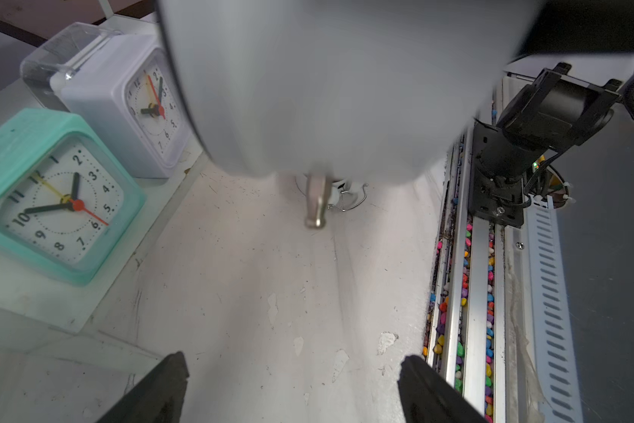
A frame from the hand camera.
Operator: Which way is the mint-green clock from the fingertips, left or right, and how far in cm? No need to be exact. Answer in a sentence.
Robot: The arm's lateral step to align the jaws with the mint-green clock is 12 cm to the left.
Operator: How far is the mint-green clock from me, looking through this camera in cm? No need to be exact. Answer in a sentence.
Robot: The estimated depth of the mint-green clock from the camera is 11 cm.
